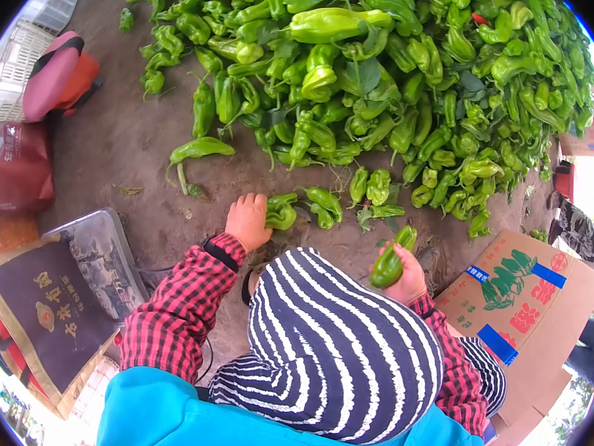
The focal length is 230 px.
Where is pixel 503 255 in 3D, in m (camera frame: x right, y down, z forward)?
(0.699, 0.107, 0.527)

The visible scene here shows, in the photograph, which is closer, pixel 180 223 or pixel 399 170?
pixel 180 223

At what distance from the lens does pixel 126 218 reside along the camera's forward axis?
44.6cm

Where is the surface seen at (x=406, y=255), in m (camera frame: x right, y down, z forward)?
(0.171, 0.051, 0.326)

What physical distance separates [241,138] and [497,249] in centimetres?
87.4

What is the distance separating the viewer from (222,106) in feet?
1.240

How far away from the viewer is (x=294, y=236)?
48.1 cm

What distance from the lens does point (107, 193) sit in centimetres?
42.4

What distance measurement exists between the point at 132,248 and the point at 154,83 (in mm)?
401

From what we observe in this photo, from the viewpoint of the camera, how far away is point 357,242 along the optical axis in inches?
22.59

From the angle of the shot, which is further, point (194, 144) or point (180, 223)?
point (180, 223)

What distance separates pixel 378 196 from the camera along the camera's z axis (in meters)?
0.473

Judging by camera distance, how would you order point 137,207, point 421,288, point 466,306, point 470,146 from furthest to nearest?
point 466,306, point 137,207, point 470,146, point 421,288

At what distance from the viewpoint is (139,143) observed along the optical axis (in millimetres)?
409

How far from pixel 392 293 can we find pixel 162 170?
517mm

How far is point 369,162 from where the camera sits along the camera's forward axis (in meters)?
0.498

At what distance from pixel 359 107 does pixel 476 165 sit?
12.26 inches

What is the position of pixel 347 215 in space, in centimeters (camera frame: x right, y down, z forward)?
(12.2, -1.7, 53.9)

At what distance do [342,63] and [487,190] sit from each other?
19.01 inches

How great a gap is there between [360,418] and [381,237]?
1.670ft

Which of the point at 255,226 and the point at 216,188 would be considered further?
the point at 216,188

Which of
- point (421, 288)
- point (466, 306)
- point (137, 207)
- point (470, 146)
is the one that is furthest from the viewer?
point (466, 306)

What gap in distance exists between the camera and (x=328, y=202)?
1.606ft
